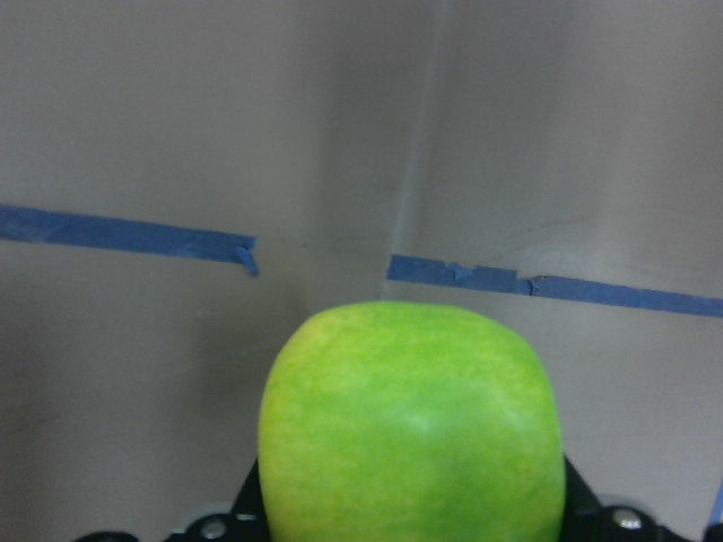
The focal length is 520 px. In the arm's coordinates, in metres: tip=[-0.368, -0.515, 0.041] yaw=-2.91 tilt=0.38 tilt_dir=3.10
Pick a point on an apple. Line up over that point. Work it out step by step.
Apple: at (410, 426)
Spot straight below the gripper: (405, 460)
Offset right in the image: about -0.011 m
Offset up in the image: about 0.026 m
Image right, in the arm's axes = (cos(yaw), sin(yaw)) = (cos(-2.91), sin(-2.91)) = (-0.973, -0.230)
Image up, in the arm's axes = (-sin(yaw), cos(yaw)) = (0.230, -0.973)
Move = offset right * image right + offset up * image up = -0.011 * (-0.973, -0.230) + 0.026 * (0.230, -0.973) = (0.017, -0.023) m
Goal = tip + move = (-0.368, -0.515) + (0.017, -0.023) = (-0.351, -0.538) m
Length of the move = sqrt(0.017^2 + (-0.023)^2) = 0.029 m
Lined up before the move (within 0.02 m)? 0.029 >= 0.02, so no
